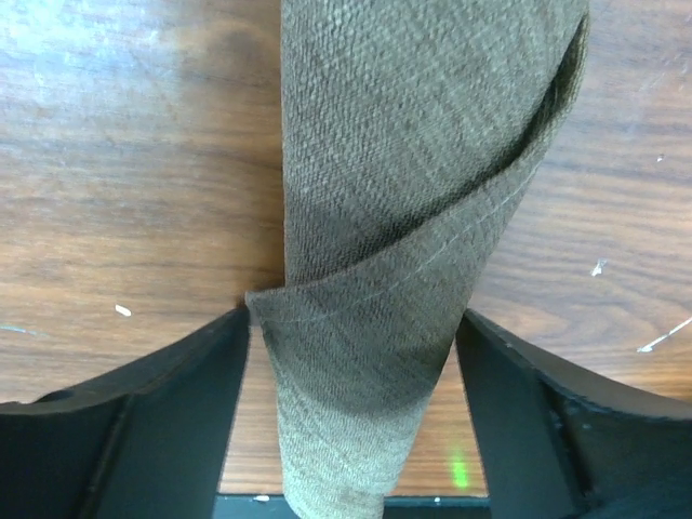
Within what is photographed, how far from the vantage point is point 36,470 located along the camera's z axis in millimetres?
55

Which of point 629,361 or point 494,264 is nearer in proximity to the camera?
point 494,264

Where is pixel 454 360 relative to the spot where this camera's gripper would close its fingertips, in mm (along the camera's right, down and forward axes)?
(43, 22, 29)

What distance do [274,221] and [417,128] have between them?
59 millimetres

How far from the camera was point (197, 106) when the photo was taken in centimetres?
10.2

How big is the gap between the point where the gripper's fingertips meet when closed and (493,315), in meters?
0.055

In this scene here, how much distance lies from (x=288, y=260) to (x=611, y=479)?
80mm

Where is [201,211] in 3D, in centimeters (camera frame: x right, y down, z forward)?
(-4.4, -1.6, 12.2)

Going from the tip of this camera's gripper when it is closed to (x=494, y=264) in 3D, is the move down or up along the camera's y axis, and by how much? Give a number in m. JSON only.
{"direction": "up", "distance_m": 0.019}

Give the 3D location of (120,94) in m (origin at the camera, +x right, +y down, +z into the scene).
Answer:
(-0.055, -0.040, 0.099)

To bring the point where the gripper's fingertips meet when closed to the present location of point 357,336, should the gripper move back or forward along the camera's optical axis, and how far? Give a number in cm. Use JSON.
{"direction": "back", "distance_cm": 3.6}

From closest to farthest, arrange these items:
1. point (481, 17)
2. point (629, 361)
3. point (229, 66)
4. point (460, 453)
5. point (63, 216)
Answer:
1. point (481, 17)
2. point (229, 66)
3. point (63, 216)
4. point (629, 361)
5. point (460, 453)

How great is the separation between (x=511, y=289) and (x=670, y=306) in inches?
2.71

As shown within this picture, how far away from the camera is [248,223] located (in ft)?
0.411

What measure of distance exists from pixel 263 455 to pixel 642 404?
0.201 meters

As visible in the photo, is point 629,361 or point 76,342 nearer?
point 76,342

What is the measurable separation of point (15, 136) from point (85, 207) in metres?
0.023

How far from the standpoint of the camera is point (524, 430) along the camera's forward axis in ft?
0.297

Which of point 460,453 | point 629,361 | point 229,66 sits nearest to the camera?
point 229,66

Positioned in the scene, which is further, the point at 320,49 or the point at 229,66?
the point at 229,66

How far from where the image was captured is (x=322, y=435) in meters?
0.148

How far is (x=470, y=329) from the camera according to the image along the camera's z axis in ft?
0.433

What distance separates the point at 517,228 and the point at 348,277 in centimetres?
6.3

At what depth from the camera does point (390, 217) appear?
92mm

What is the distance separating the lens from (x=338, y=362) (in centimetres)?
12.1

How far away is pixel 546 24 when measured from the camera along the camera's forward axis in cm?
7.0

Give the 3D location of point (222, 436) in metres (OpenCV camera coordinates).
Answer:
(-0.038, 0.049, 0.121)
